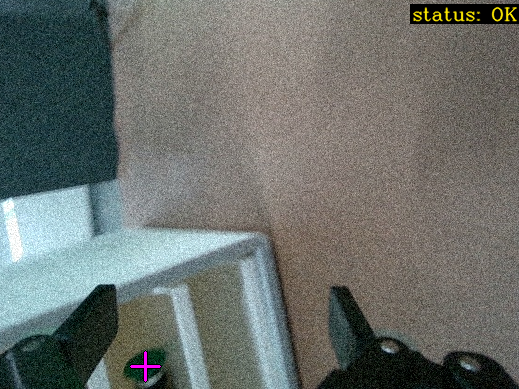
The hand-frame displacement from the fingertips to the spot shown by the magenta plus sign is 8 centimetres to the left, 13 centimetres down and 15 centimetres forward.
